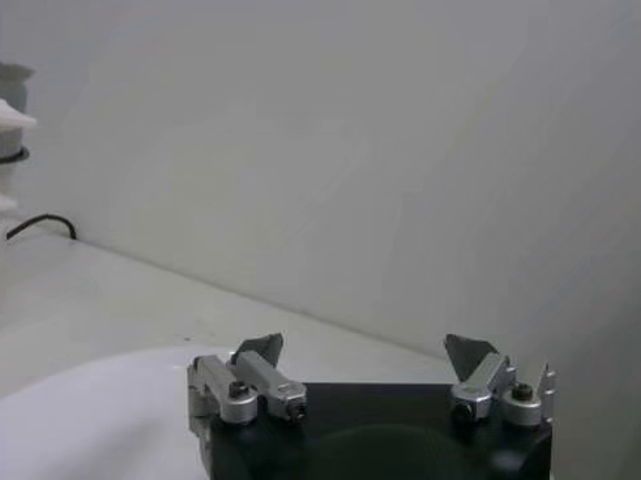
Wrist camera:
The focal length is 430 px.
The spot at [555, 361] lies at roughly 0.514 m from the camera.
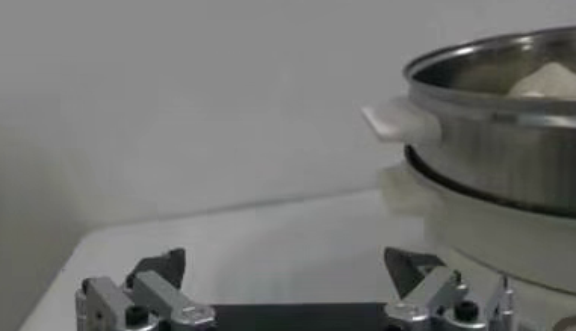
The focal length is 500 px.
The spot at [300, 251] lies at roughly 0.601 m from the camera.
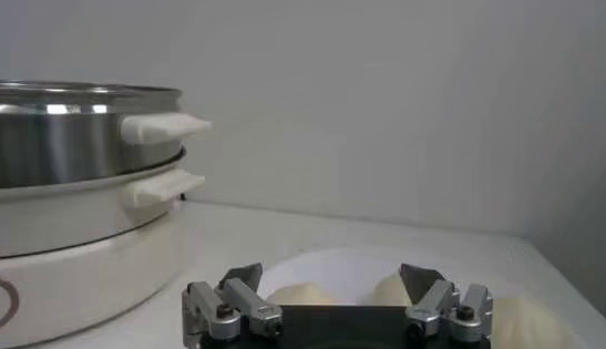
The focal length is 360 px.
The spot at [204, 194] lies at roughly 0.661 m from the camera.
